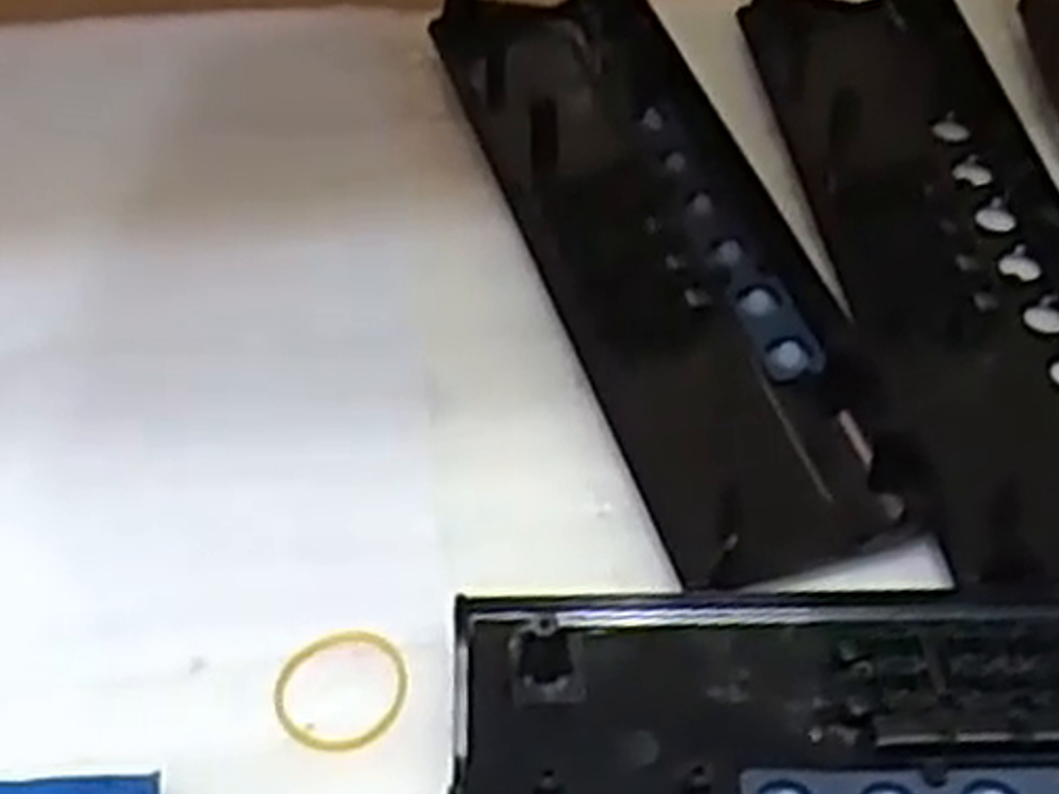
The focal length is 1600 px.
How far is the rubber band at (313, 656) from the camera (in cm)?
35.7
